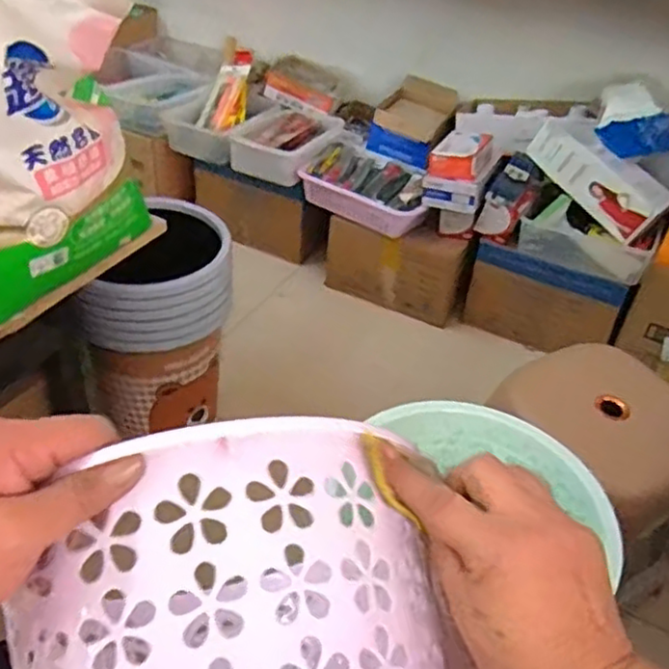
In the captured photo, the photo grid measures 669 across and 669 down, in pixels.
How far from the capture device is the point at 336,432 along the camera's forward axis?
342 millimetres

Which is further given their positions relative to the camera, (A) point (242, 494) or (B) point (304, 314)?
(B) point (304, 314)

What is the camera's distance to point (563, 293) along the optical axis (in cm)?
139.8

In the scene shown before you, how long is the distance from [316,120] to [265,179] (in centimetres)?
25.2

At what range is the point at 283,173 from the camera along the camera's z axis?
150.0cm

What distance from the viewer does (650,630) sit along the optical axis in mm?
1191

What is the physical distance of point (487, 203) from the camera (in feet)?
4.534

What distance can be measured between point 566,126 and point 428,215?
325mm

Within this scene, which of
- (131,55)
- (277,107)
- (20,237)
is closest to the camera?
(20,237)

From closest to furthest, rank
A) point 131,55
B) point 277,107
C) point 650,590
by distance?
point 650,590 → point 277,107 → point 131,55

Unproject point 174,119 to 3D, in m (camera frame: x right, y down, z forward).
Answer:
(-0.383, -0.517, 1.630)

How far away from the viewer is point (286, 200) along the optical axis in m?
1.554

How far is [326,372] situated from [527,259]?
0.500 m

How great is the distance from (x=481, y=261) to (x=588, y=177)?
0.266m

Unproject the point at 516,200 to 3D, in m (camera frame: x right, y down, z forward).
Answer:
(0.372, -0.275, 1.389)

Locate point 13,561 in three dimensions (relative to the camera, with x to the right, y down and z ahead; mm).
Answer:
(-127, 90, 269)

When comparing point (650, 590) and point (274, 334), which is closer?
point (650, 590)

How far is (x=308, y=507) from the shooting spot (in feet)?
1.038

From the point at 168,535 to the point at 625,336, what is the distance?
4.160 ft

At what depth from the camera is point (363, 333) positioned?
1.579 metres

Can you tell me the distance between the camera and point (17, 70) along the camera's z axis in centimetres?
64.0

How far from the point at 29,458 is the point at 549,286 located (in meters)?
1.275

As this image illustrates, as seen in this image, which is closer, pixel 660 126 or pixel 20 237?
pixel 20 237
